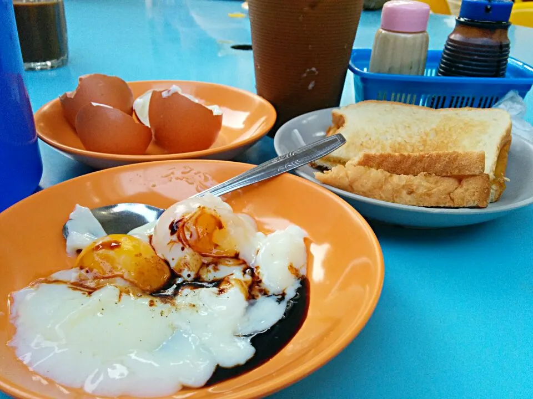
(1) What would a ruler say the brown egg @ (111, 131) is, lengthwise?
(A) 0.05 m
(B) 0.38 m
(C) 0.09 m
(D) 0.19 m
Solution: (A) 0.05 m
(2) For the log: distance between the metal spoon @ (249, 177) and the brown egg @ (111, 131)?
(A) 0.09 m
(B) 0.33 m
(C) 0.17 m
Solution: (A) 0.09 m
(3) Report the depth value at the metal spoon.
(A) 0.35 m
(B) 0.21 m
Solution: (A) 0.35 m
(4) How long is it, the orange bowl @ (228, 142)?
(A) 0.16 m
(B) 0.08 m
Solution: (A) 0.16 m
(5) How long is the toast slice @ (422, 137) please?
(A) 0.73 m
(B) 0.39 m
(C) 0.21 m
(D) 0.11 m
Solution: (D) 0.11 m
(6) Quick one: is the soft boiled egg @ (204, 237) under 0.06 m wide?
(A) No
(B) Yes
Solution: (B) Yes
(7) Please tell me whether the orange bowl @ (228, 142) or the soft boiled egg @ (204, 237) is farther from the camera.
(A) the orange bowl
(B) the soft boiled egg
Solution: (A) the orange bowl
